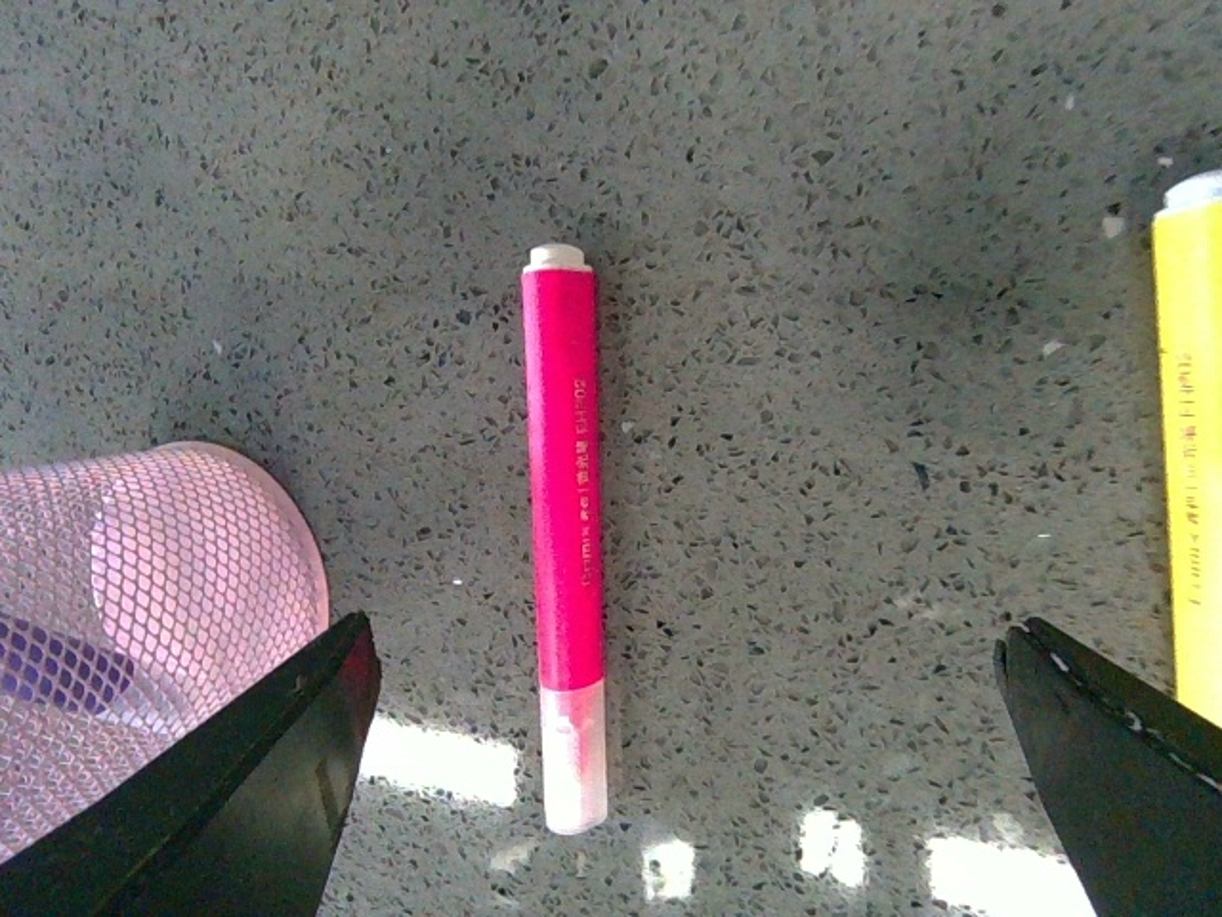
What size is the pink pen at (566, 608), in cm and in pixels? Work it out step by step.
True span: about 13.2 cm
Opposite edges: (557, 245), (573, 833)
Span in the image = sqrt((573 - 557)^2 + (833 - 245)^2) = 588 px
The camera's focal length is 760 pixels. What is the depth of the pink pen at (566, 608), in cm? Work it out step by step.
Depth = focal length * true span / span in the image = 760 * 13.2 / 588 = 17.1 cm
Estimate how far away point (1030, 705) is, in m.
0.093
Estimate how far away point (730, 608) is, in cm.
17.0
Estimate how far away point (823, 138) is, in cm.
15.2
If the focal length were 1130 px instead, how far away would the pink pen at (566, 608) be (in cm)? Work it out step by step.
Depth = focal length * true span / span in the image = 1130 * 13.2 / 588 = 25.4 cm
